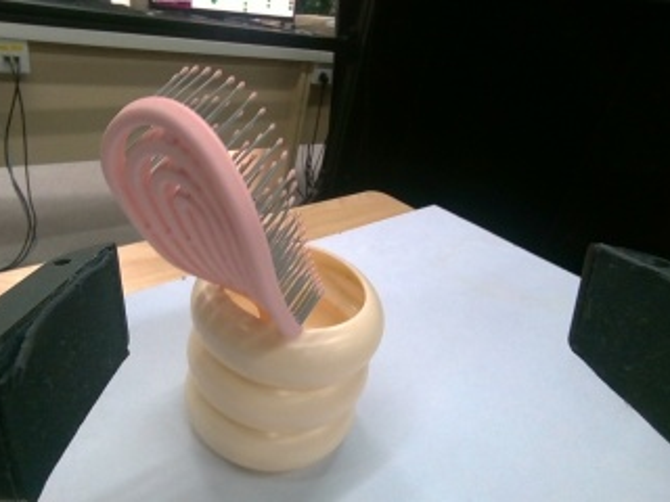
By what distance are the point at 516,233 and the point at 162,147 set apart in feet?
4.222

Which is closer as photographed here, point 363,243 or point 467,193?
point 363,243

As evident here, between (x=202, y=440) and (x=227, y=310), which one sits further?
(x=202, y=440)

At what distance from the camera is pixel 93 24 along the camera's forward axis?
927mm

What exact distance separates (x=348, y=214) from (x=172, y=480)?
422mm

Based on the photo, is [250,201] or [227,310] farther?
[227,310]

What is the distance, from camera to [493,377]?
36.5cm

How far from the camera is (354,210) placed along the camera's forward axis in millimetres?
626

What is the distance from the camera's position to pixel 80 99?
4.308ft

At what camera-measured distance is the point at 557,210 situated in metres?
1.208

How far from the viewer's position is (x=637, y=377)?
0.085 meters

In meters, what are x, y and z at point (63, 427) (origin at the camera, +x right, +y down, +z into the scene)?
(-0.043, 0.028, 0.069)

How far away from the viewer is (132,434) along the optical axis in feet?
0.829

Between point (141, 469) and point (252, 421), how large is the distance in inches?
2.79

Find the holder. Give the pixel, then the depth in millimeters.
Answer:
[285, 385], 214 millimeters

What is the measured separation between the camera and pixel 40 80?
121.4 centimetres

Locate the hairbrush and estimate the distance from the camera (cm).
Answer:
[197,197], 13.5 cm

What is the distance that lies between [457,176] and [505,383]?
109.7 cm

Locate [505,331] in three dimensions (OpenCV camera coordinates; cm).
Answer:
(15.3, 7.3, 42.4)
